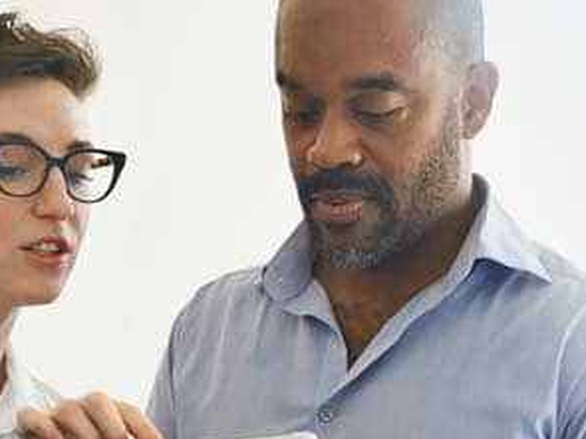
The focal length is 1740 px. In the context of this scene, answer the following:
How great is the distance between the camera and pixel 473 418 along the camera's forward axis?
1.44m

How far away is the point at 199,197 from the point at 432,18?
1.47 meters

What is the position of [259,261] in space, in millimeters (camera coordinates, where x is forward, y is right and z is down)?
(3107, -59, 74)

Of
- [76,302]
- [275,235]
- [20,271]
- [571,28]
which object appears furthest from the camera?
[571,28]

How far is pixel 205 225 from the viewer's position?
2.96 m

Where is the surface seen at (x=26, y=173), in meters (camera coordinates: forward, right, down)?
(1.80, -0.27, -0.05)

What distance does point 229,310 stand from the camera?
1.62 meters

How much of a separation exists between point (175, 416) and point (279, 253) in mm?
182

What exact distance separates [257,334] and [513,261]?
0.25 metres

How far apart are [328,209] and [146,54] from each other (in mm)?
1365

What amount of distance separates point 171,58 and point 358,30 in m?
1.40

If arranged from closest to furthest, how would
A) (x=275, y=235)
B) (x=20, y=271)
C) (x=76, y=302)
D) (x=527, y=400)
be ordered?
(x=527, y=400) → (x=20, y=271) → (x=76, y=302) → (x=275, y=235)

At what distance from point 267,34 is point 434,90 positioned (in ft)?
5.44

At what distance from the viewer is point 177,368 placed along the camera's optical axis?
64.8 inches

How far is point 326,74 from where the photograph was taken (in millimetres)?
1453

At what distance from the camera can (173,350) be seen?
1.66 metres

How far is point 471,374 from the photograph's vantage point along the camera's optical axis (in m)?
1.46

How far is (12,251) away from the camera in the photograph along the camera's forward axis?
1.77 m

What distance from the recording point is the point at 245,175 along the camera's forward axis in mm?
3079

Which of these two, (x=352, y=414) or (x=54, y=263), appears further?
(x=54, y=263)

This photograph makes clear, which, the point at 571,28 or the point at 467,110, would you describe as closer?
the point at 467,110

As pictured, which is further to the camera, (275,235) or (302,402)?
(275,235)

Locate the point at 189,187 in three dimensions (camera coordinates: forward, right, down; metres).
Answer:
(2.91, -0.17, -0.05)
